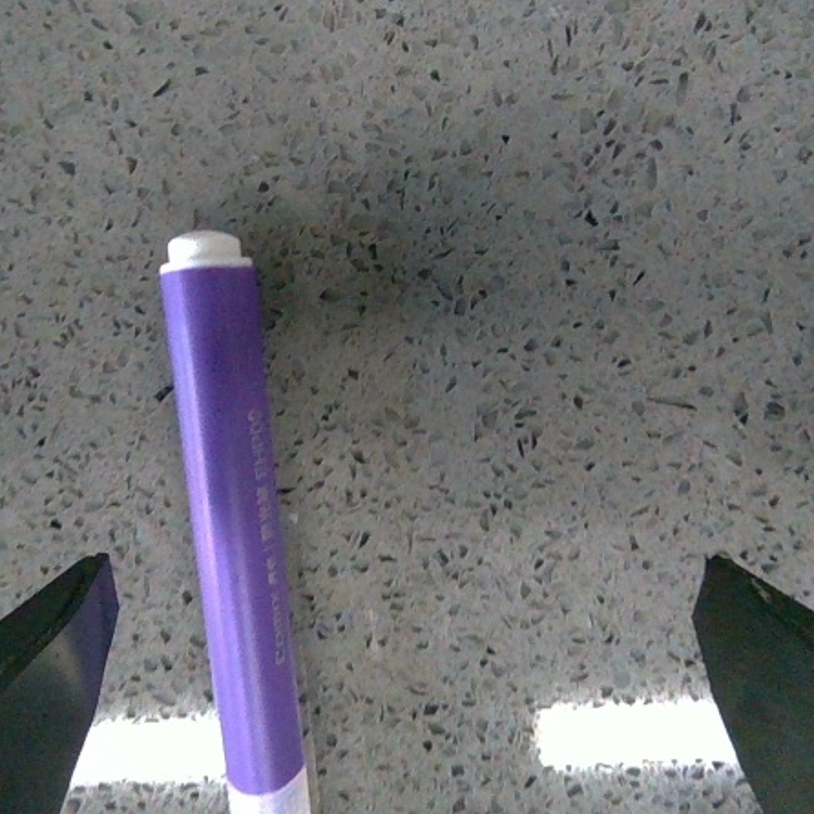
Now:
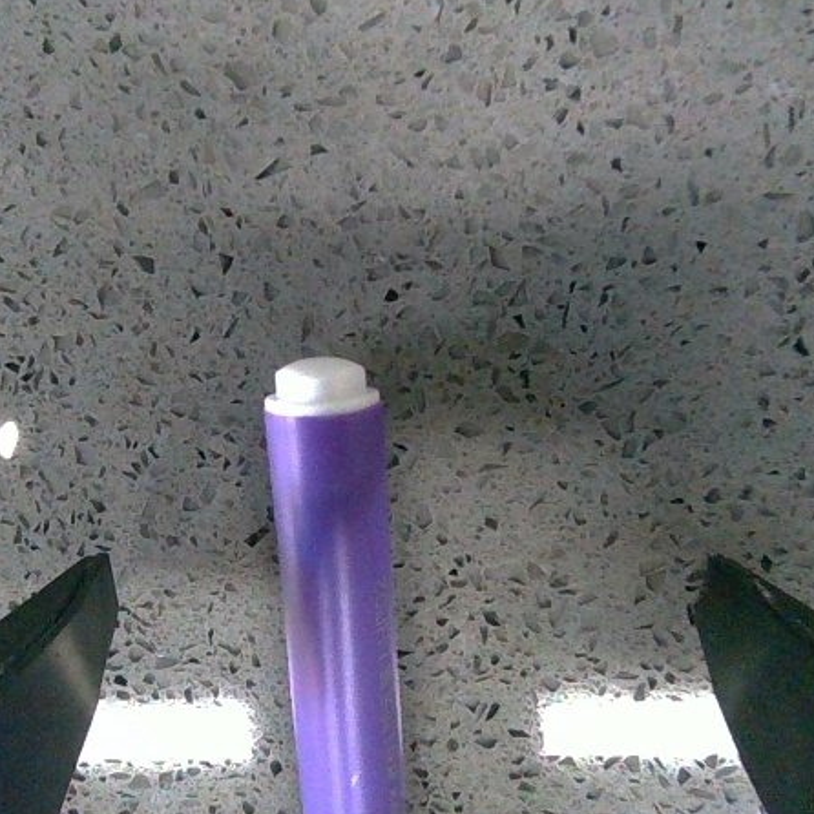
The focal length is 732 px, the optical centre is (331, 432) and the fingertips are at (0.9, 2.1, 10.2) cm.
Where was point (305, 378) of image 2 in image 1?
[190, 242]
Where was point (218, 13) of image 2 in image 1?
out of view
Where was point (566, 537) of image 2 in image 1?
[415, 384]
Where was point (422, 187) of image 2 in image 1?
[284, 98]
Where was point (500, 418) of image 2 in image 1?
[355, 285]
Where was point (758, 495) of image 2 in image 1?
[567, 343]
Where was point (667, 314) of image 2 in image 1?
[482, 195]
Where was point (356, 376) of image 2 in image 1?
[231, 243]
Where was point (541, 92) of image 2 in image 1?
[372, 19]
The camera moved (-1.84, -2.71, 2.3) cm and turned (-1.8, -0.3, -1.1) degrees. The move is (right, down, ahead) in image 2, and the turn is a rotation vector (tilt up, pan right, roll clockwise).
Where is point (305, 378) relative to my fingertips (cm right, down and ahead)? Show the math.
In image 1: (190, 242)
Lens distortion: small
Corrected for the turn = (190, 242) rotated by (1.8, 0.3, 1.1) degrees = (197, 215)
Disparity in y = 215 - 378 = -163 px
Pixels from centre = 215 - 432 = -217 px
Depth = (focal length * move down - pixels from centre * move ahead) / disparity = (732 * (-2.71) - (-217) * 2.3) / (-163) = (-1983.72 - (-499.1)) / (-163) = -1484.62 / (-163) = 9.1 cm
Right of the camera = (x - centre x) * depth / focal length = (305 - 331) * 9.1 / 732 = -0.3 cm
Down from the camera = (y - centre y) * depth / focal length = (378 - 432) * 9.1 / 732 = -0.7 cm
From the fingertips = (right, down, depth) - fingertips = (-0.3, -0.7, 9.1) - (0.9, 2.1, 10.2) = (-1.2, -2.8, -1.1) cm
Is that point where the fingertips would close? no
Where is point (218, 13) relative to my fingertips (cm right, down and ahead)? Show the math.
In image 1: out of view, so can't triangulate
Estimated depth ≈ 9.5 cm
Right of the camera = (x - centre x) * depth / focal length = (218 - 331) * 9.5 / 732 = -1.5 cm
Down from the camera = (y - centre y) * depth / focal length = (13 - 432) * 9.5 / 732 = -5.4 cm
From the fingertips = (right, down, depth) - fingertips = (-1.5, -5.4, 9.5) - (0.9, 2.1, 10.2) = (-2.4, -7.5, -0.7) cm
Is that point where the fingertips would close? no
